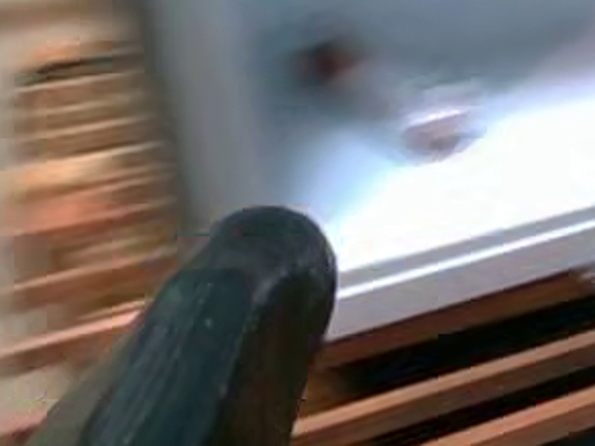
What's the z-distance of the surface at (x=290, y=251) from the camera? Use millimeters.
88 mm
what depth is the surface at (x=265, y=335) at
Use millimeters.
76 mm
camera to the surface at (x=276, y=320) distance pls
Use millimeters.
80 mm
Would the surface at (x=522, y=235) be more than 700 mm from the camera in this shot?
No
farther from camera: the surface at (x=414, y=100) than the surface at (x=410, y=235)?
Yes
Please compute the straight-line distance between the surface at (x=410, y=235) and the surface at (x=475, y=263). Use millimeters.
34 mm
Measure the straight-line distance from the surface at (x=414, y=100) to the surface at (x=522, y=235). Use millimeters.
114 mm
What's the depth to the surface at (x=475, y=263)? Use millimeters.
356 mm
